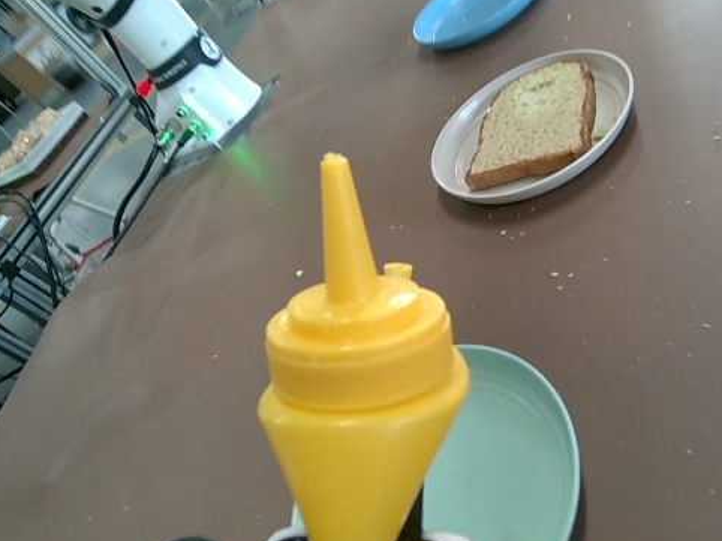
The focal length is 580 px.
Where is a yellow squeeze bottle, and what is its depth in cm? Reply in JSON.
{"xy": [361, 400], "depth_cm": 10.8}
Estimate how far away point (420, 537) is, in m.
0.12
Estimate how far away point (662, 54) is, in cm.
53.7
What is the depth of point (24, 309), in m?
1.44
